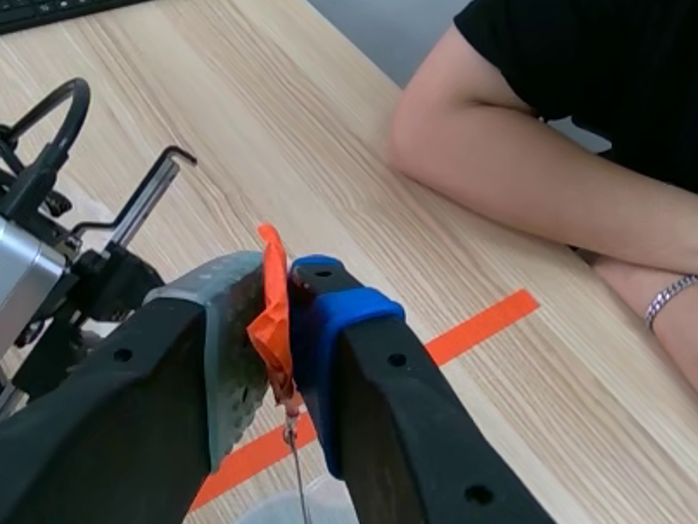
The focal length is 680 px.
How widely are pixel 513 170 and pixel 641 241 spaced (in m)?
0.11

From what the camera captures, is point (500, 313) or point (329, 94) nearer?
point (500, 313)

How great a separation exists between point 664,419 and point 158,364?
0.46 metres

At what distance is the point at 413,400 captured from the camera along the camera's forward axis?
81mm

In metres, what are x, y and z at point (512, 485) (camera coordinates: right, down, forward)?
(0.016, 0.023, 0.068)

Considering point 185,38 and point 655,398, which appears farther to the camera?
point 185,38

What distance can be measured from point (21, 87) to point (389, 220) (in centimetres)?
36.2

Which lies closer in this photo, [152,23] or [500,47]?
[500,47]

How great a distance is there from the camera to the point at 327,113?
2.081 feet

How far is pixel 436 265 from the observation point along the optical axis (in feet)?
1.75

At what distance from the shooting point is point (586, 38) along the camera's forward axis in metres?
0.49

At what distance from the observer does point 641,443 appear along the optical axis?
1.494ft

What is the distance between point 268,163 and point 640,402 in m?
0.35

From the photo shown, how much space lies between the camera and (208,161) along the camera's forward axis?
22.90 inches

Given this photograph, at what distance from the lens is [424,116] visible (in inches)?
21.24

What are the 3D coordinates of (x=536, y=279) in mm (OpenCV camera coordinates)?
(147, 14, 533)

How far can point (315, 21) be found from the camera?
2.372ft

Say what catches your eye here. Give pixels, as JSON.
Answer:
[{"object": "orange tag", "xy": [275, 306]}]
